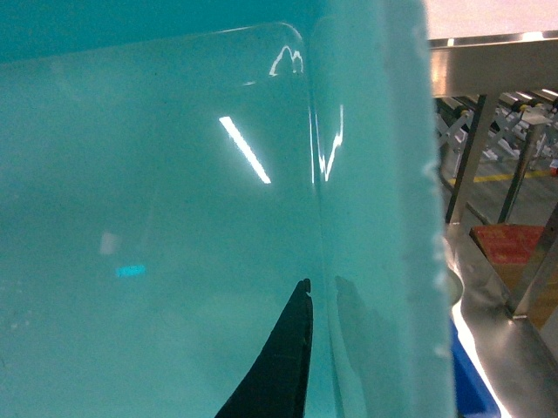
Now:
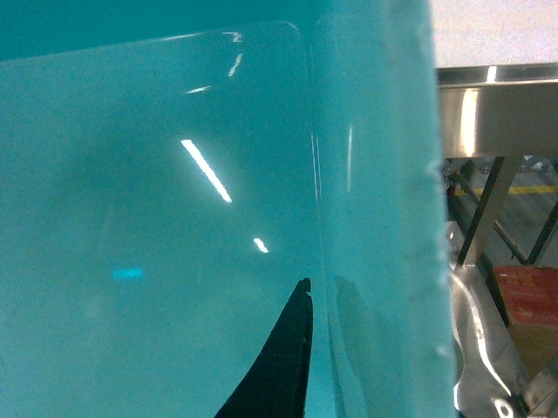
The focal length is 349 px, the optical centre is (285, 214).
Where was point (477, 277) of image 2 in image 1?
[462, 231]
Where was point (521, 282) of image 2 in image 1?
[495, 235]
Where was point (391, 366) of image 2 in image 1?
on the gripper
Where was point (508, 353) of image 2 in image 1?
[493, 282]
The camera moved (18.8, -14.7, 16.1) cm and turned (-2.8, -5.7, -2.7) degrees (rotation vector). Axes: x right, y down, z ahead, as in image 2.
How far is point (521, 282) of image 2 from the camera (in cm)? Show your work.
Match in image 1: (495, 235)
Lens distortion: small
Without the rotation = (495, 235) rotated by (2.8, 5.7, 2.7) degrees = (544, 230)
Disparity in y = 230 − 282 = -52 px
Pixels from centre = 230 − 214 = 16 px
Depth = (focal length × move down − pixels from centre × move ahead) ÷ disparity = (349 × (-14.7) − 16 × 16.1) ÷ (-52) = (-5130.3 − 257.6) ÷ (-52) = -5387.9 ÷ (-52) = 103.6 cm
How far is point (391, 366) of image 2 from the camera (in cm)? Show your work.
Match in image 1: it moves with the camera, so can't triangulate
Depth by eye ≈ 7.5 cm
